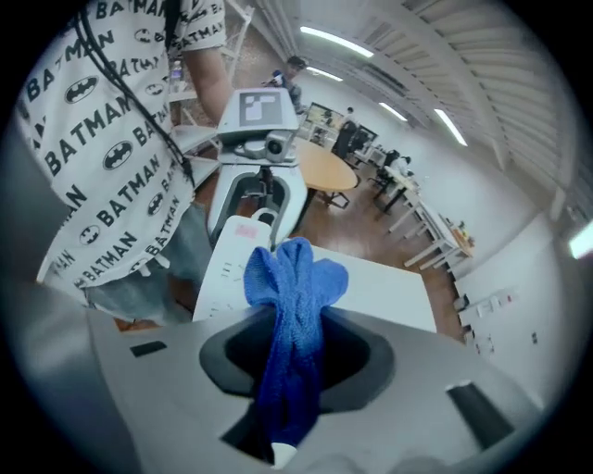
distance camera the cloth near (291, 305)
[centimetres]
9.3 centimetres

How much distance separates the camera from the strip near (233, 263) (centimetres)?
13.4 centimetres

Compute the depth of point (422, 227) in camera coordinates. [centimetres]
288.4 centimetres

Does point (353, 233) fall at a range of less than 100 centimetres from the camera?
nope

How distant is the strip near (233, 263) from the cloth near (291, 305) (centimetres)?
7.7 centimetres

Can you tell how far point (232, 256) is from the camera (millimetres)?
136 millimetres

